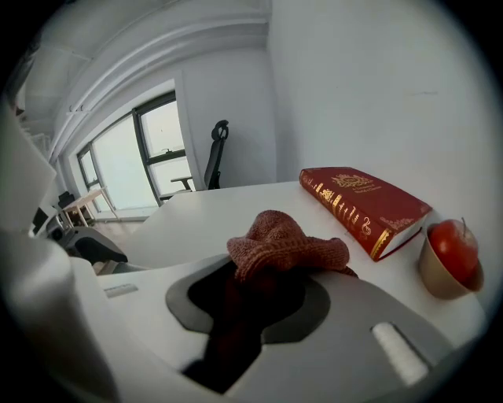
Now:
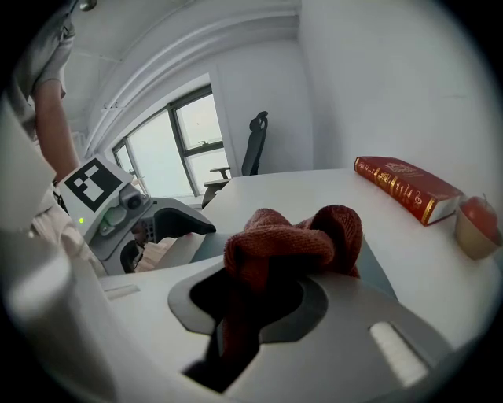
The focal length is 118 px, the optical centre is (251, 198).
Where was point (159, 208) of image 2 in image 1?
[80, 242]
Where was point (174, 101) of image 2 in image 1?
[139, 107]
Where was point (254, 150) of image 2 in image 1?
[213, 160]
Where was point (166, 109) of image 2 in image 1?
[131, 115]
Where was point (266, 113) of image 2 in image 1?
[226, 122]
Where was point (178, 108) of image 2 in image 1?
[143, 113]
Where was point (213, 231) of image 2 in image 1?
[126, 262]
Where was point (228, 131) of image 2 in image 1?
[190, 139]
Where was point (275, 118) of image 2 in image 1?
[237, 126]
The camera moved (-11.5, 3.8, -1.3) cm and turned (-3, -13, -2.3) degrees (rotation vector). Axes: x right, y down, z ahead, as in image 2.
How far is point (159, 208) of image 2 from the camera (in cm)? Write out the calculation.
In image 1: (80, 242)
Lens distortion: too large to triangulate
Depth ≈ 14.9 cm
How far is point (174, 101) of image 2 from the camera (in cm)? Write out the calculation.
In image 1: (139, 107)
Lens distortion: too large to triangulate
Depth ≈ 143.8 cm
